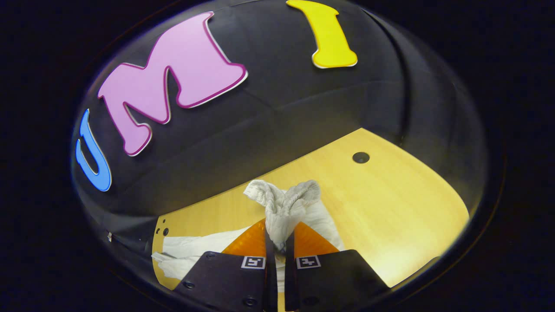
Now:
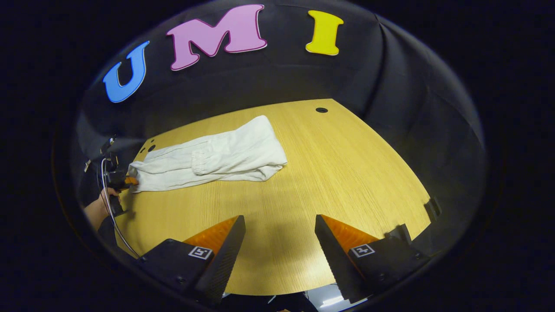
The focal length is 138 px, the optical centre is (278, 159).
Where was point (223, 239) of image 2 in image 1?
on the gripper
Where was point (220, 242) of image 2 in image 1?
on the gripper
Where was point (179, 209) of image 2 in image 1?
out of view
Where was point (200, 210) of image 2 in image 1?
out of view
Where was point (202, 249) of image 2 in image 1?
on the gripper
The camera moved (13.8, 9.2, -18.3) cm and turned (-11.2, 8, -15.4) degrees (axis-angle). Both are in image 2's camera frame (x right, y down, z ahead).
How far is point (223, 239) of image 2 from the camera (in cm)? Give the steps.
Same point in image 1: it moves with the camera, so can't triangulate
Estimated depth ~ 9.2 cm
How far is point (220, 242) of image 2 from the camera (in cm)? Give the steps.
Same point in image 1: it moves with the camera, so can't triangulate
Estimated depth ~ 8.7 cm
